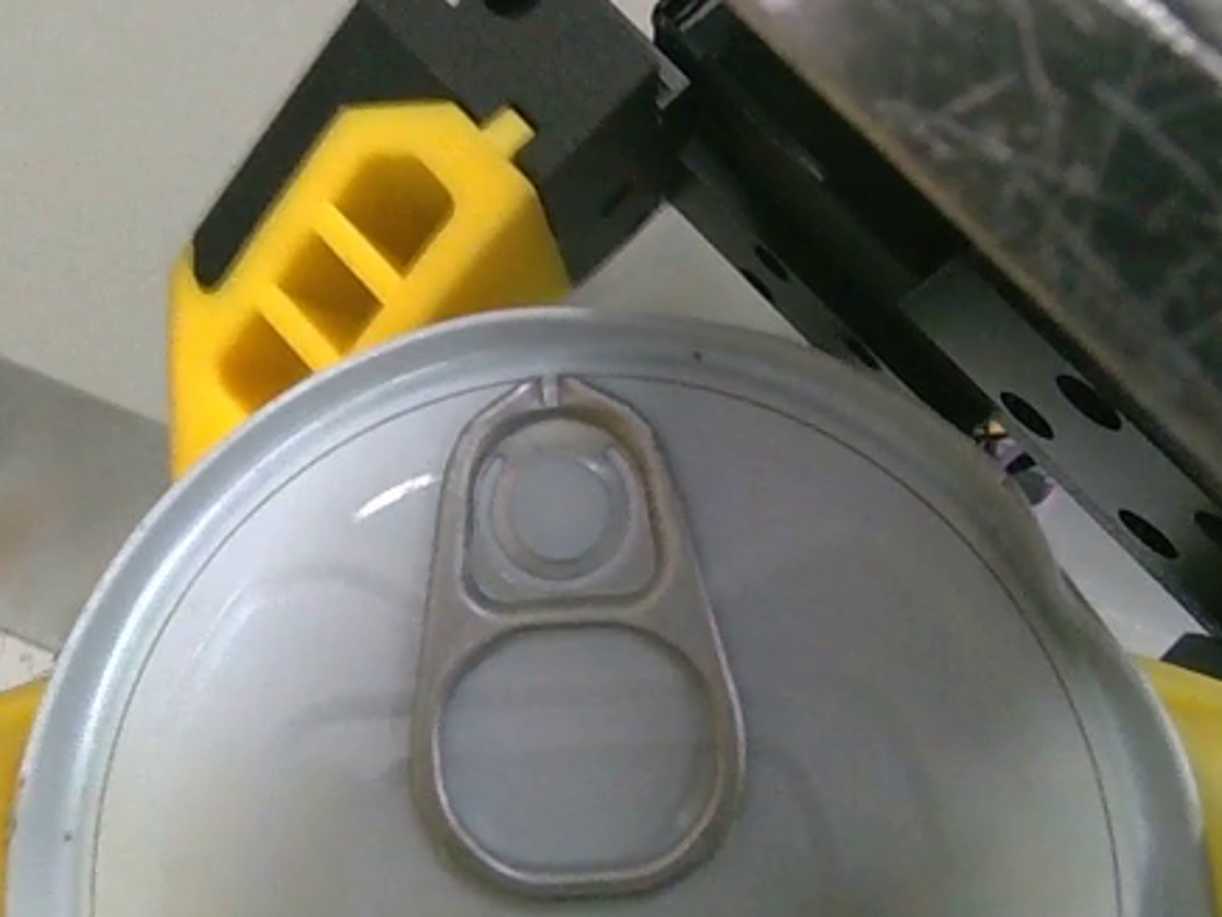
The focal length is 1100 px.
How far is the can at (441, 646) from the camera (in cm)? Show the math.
Physical size ~ 6.5 cm
Endpoints: (68, 646), (1116, 646)
Size in pixels = 1116 - 68 = 1048 px
Depth = focal length * physical size / size in pixels = 1100 * 6.5 / 1048 = 6.8 cm
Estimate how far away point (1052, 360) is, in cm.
9.2
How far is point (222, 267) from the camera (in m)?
0.110
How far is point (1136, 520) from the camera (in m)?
0.105
